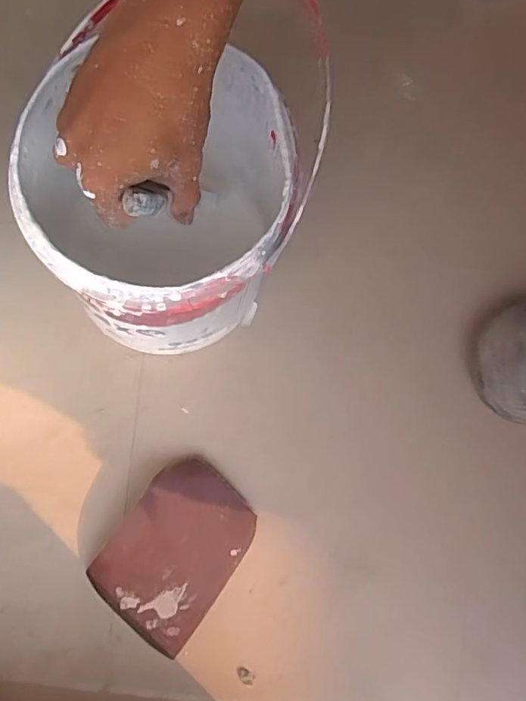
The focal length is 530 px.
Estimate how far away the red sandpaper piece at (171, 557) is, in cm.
43.8
